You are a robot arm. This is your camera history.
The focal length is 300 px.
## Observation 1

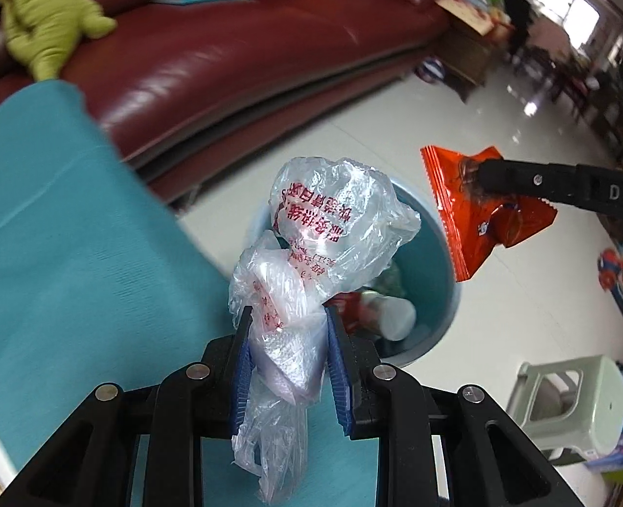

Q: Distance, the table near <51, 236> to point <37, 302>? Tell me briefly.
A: roughly 54 mm
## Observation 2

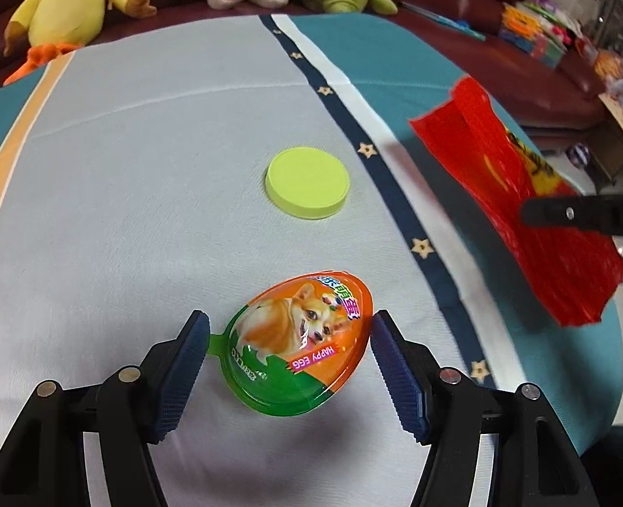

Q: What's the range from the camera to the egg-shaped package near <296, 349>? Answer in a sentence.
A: I'd say 97 mm.
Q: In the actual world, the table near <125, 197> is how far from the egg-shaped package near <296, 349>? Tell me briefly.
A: Estimated: 160 mm.
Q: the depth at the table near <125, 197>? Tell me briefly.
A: Roughly 174 mm.
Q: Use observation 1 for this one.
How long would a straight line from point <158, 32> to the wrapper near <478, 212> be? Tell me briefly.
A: About 680 mm, straight-line.
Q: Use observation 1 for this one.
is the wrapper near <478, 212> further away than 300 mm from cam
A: nope
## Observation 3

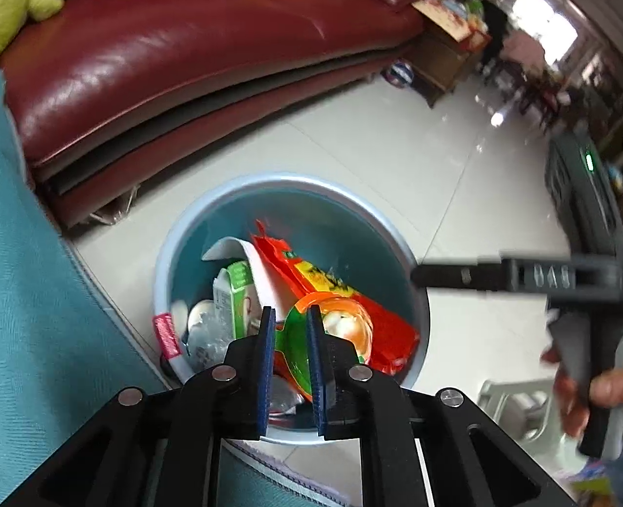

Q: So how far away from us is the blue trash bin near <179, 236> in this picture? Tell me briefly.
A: Somewhere near 209 mm.
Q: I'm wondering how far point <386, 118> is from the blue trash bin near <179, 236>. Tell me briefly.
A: Estimated: 1289 mm.
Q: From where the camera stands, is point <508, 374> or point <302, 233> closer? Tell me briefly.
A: point <302, 233>
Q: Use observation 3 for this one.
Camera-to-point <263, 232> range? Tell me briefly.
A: Around 300 mm.
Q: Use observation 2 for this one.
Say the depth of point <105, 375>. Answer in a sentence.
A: That's 120 mm.
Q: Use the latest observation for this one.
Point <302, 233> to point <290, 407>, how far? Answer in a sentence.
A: My estimate is 193 mm.
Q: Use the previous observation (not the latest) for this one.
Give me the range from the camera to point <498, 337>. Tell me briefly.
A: Close to 165 mm.
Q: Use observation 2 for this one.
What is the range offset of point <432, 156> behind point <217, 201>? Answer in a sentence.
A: That's about 56 mm.
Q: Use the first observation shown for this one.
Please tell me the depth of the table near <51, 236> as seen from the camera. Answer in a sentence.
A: I'd say 167 mm.
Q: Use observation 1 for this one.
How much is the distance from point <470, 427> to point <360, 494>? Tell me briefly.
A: About 141 mm.
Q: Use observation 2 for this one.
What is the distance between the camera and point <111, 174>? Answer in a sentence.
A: Point <111, 174> sits about 181 mm away.
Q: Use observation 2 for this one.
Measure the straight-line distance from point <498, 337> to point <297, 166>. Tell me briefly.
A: Roughly 177 mm.
